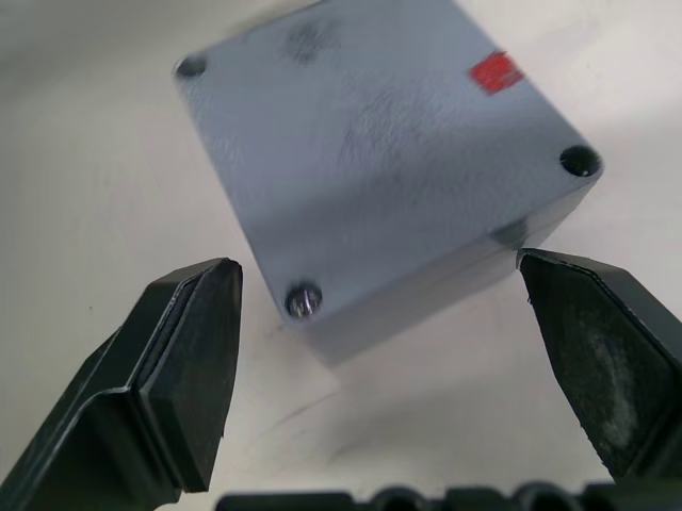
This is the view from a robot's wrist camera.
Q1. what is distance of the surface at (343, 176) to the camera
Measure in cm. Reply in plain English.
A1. The z-distance from the camera to the surface at (343, 176) is 8.8cm.

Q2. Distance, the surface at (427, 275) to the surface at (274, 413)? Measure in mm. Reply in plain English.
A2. A straight line from the surface at (427, 275) to the surface at (274, 413) would be 61mm long.

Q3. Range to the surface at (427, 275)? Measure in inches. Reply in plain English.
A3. From where the picture was taken, the surface at (427, 275) is about 3.3in away.

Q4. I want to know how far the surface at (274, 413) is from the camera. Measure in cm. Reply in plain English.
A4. The distance between the lens and the surface at (274, 413) is 11.3cm.

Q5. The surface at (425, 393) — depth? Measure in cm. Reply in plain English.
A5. The surface at (425, 393) sits 11.2cm from the camera.

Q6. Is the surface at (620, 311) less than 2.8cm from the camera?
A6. nope

